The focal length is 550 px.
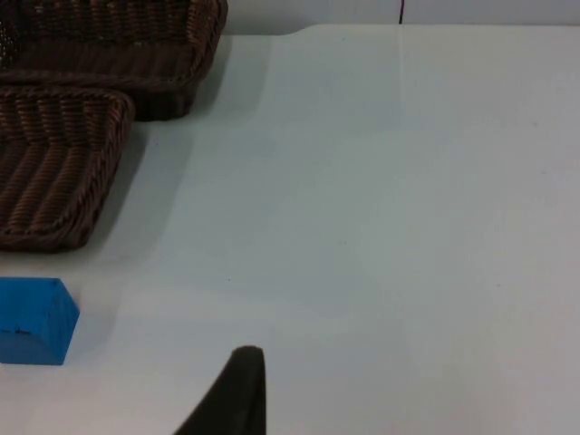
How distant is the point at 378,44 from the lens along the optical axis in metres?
0.70

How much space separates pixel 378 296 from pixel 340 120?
0.23 meters

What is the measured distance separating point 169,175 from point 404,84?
0.29 metres

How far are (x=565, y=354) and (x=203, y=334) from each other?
0.911ft

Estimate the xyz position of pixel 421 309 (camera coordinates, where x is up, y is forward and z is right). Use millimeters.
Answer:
(-62, 449, 108)

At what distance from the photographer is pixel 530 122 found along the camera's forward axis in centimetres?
59.3

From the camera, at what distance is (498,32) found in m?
0.71

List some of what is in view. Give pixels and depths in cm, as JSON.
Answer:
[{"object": "blue cube", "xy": [32, 322], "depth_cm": 40.0}]

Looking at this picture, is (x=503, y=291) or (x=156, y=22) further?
(x=156, y=22)

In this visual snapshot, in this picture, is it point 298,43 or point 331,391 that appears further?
point 298,43

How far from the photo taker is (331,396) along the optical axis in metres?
0.41

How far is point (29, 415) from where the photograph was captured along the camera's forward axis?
40.6cm

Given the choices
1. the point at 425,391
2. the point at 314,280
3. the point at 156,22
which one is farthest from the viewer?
the point at 156,22

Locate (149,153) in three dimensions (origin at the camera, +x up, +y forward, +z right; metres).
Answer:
(0.084, 0.585, -0.148)

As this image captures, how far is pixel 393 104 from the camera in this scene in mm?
622

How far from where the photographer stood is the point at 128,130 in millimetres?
522

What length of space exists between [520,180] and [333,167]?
181 millimetres

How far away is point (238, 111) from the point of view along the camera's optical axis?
62.5cm
